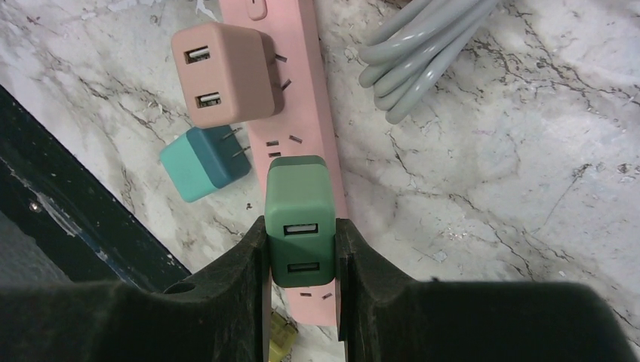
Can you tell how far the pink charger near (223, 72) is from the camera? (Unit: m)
It's 0.128 m away.
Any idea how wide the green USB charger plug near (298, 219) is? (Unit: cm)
Approximately 2.5 cm.
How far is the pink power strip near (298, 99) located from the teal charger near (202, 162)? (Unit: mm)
Somewhere around 76 mm.
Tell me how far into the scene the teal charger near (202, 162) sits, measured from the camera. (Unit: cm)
20.1 cm or so.
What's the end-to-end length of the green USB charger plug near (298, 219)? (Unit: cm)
5.4 cm end to end.
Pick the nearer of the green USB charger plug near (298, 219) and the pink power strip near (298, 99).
Going with the green USB charger plug.
